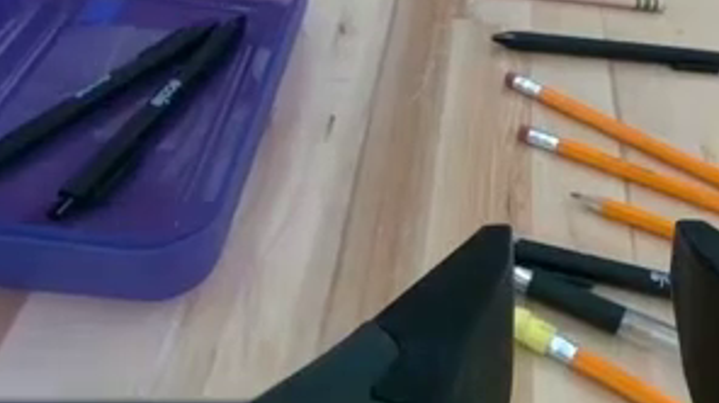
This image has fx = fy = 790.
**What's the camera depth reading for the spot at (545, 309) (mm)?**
299mm

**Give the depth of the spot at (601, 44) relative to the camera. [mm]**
414mm

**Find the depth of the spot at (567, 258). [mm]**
306mm

